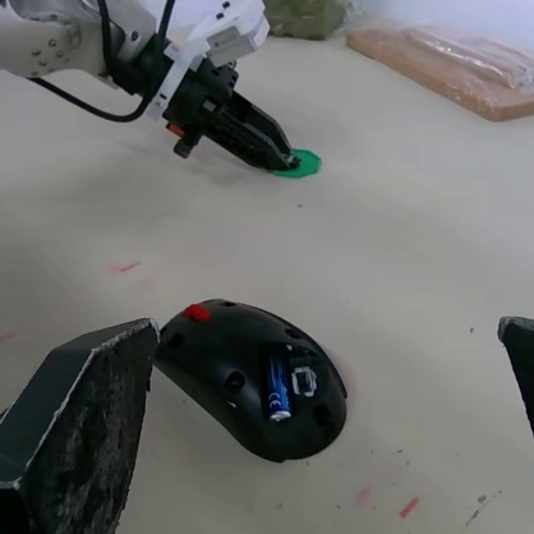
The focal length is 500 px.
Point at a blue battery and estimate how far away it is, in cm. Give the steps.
Position in the image: (279, 403)
Edges: (275, 357), (280, 420)
Apparent span = sqrt((280 - 275)^2 + (420 - 357)^2) = 63 px
True span ≈ 2.9 cm
Distance = focal length * true span / apparent span = 500 * 2.9 / 63 = 23.0 cm
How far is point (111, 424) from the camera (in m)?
0.08
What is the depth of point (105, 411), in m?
0.07
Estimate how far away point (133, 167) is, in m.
0.43
